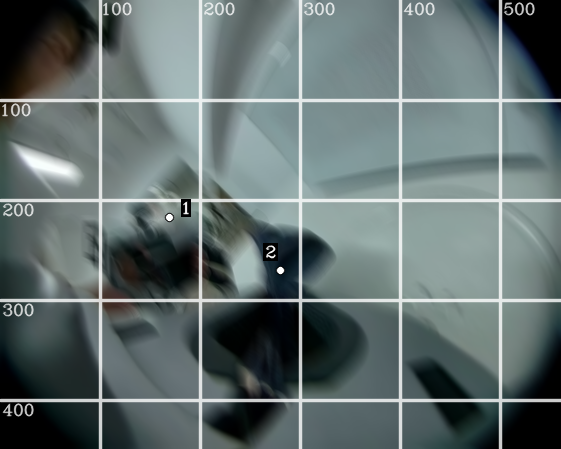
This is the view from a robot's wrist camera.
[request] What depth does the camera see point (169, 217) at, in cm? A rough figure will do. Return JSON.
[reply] {"result_cm": 136}
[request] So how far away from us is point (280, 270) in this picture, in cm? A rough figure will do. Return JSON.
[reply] {"result_cm": 10}
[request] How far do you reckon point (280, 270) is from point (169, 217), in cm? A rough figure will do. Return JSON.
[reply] {"result_cm": 186}
